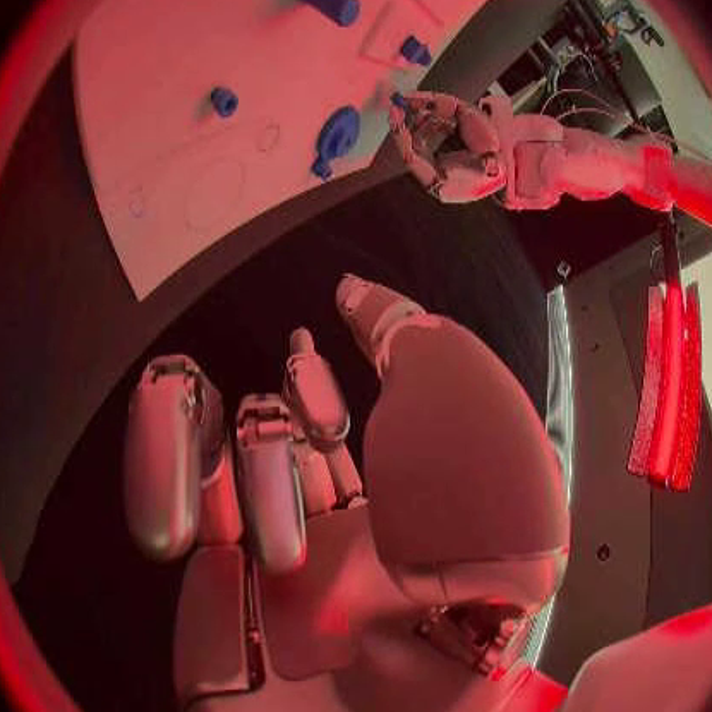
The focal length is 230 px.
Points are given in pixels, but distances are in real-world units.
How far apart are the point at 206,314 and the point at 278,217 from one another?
158 mm

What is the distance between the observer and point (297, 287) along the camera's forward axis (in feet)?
1.217

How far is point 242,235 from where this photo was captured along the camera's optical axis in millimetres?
281

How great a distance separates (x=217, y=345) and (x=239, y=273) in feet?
0.286

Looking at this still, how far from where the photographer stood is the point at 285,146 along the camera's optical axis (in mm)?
189

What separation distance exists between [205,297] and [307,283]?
0.558 feet

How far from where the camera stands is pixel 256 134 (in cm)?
15.1

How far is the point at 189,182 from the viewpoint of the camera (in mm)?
131

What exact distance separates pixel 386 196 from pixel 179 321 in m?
0.514

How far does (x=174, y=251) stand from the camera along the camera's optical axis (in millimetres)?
165

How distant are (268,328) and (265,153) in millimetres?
205

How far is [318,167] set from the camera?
250mm

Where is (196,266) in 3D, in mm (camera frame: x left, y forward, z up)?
(197, 240, 90)

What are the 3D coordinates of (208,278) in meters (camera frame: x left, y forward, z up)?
(0.196, 0.267, 0.084)

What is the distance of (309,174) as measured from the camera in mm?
261

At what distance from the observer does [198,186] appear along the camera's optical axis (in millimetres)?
141

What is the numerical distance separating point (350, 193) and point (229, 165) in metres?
0.349

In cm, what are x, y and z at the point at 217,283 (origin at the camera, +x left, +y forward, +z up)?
(19.1, 28.0, 8.0)
